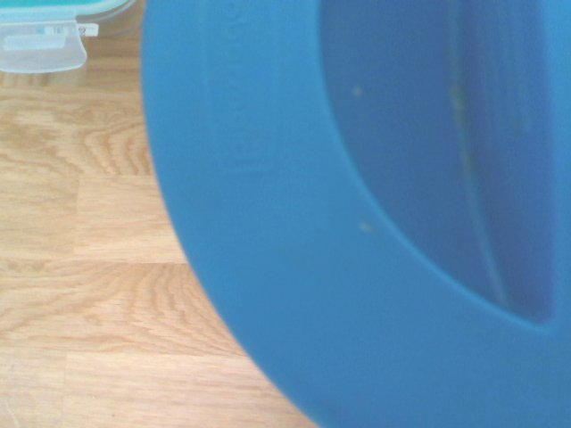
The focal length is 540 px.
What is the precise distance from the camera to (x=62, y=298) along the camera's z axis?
0.310 meters

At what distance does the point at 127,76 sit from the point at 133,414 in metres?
0.194

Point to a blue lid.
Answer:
(259, 196)

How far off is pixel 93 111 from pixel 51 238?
7.7 cm

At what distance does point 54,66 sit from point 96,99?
2.8 centimetres

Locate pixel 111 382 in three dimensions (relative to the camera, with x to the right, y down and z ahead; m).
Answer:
(-0.098, 0.098, 0.306)

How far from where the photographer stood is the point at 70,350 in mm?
308

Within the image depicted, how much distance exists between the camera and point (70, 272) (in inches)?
12.27

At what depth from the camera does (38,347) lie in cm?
30.8

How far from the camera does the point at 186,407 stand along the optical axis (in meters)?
0.305

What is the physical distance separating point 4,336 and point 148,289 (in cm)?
8.4

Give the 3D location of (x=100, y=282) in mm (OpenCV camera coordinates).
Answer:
(-107, 42, 311)

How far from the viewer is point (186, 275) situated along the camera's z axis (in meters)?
0.312

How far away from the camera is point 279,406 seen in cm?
30.6

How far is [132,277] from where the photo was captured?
0.312 metres
